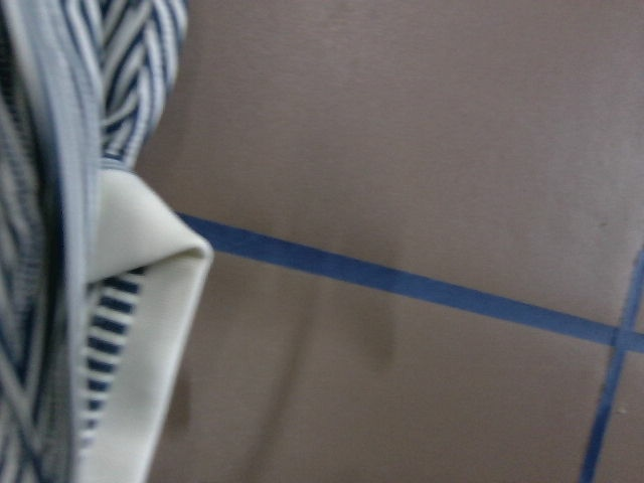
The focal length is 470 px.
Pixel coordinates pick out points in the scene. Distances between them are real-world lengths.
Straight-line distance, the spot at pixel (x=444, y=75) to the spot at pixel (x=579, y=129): eight centimetres.
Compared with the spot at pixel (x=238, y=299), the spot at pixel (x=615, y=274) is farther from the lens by seven centimetres.
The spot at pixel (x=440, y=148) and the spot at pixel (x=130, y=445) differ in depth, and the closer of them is the spot at pixel (x=130, y=445).
